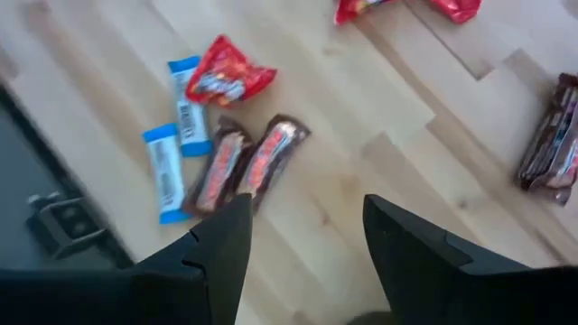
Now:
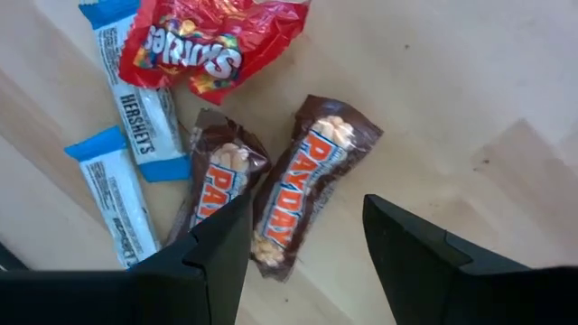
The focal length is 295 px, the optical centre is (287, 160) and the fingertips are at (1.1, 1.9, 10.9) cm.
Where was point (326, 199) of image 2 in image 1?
[282, 168]
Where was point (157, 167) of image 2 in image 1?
[193, 146]
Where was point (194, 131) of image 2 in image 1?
[216, 127]
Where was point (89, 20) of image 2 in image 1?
[171, 69]
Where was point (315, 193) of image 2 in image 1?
[275, 163]
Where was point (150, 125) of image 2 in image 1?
[193, 122]
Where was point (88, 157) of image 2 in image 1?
[154, 139]
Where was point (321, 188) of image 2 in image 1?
[278, 160]
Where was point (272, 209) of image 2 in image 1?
[251, 168]
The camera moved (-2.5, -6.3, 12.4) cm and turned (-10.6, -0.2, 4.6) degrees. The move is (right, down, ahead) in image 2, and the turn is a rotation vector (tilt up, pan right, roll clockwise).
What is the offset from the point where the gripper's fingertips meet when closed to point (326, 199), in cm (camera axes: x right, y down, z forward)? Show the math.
Same point in image 1: (282, 168)
Lens distortion: small
With the camera's turn undone = (282, 168) rotated by (10.6, 0.2, -4.6) degrees = (281, 113)
Shift in y = 113 - 199 = -86 px
Pixels from centre = 113 - 160 = -47 px
Depth = (focal length * move down - pixels from centre * move ahead) / shift = (295 * (-6.3) - (-47) * 12.4) / (-86) = (-1858.5 - (-582.8)) / (-86) = -1275.7 / (-86) = 14.8 cm
Right of the camera = (x - centre x) * depth / focal length = (326 - 287) * 14.8 / 295 = 2.0 cm
Down from the camera = (y - centre y) * depth / focal length = (199 - 160) * 14.8 / 295 = 2.0 cm
Offset = (right, down, depth) - fingertips = (2.0, 2.0, 14.8) - (1.1, 1.9, 10.9) = (0.9, 0.1, 3.9) cm
Is that point where the fingertips would close? no
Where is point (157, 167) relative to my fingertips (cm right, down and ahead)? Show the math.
Same point in image 1: (193, 146)
Lens distortion: small
With the camera's turn undone = (193, 146) rotated by (10.6, 0.2, -4.6) degrees = (189, 98)
Shift in y = 98 - 167 = -69 px
Pixels from centre = 98 - 160 = -62 px
Depth = (focal length * move down - pixels from centre * move ahead) / shift = (295 * (-6.3) - (-62) * 12.4) / (-69) = (-1858.5 - (-768.8)) / (-69) = -1089.7 / (-69) = 15.8 cm
Right of the camera = (x - centre x) * depth / focal length = (157 - 287) * 15.8 / 295 = -7.0 cm
Down from the camera = (y - centre y) * depth / focal length = (167 - 160) * 15.8 / 295 = 0.4 cm
Offset = (right, down, depth) - fingertips = (-7.0, 0.4, 15.8) - (1.1, 1.9, 10.9) = (-8.1, -1.5, 4.9) cm
Is that point where the fingertips would close? no
